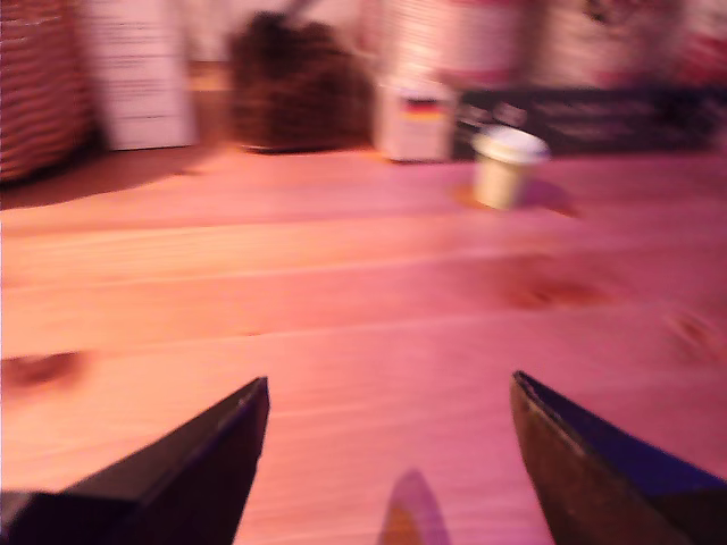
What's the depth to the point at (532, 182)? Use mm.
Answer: Estimated at 363 mm.
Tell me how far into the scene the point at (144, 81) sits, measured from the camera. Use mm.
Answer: Its depth is about 350 mm.
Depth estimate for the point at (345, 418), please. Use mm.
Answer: 203 mm.
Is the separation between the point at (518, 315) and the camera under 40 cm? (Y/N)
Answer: Y
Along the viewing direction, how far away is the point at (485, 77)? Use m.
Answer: Close to 0.349 m.
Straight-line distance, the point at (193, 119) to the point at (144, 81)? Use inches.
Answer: Around 3.0 in, point to point.
